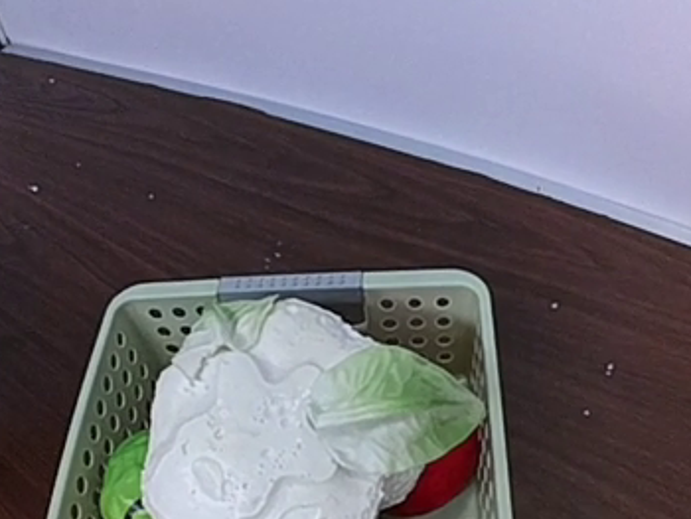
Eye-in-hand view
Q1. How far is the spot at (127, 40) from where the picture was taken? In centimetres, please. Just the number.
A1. 72.0

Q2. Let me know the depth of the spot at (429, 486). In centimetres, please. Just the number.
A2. 30.2

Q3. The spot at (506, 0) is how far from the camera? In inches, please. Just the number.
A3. 17.3

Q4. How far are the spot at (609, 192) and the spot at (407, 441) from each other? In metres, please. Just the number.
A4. 0.334

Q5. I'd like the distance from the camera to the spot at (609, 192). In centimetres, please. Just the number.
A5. 49.7

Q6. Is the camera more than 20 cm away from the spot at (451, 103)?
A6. yes

